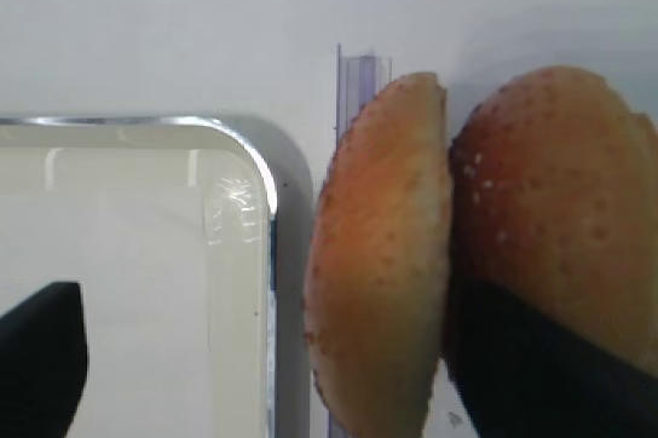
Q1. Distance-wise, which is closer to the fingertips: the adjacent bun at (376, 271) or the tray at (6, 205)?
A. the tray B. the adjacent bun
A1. B.

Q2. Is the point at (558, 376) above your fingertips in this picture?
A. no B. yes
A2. A.

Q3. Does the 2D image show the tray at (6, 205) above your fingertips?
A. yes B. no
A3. A.

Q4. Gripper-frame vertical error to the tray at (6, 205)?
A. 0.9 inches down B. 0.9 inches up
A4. A.

